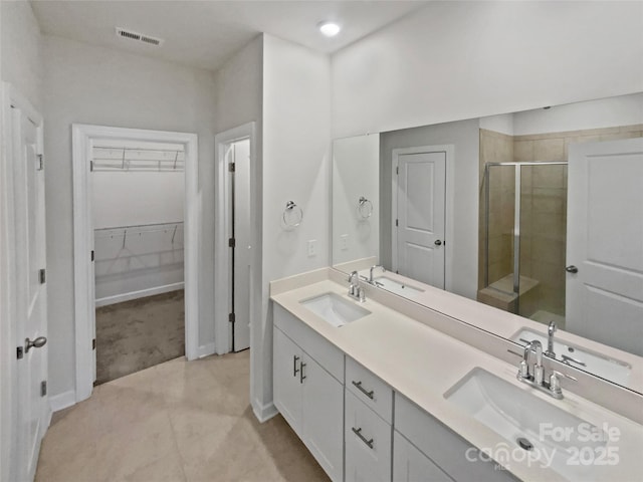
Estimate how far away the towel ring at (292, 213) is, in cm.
240.4
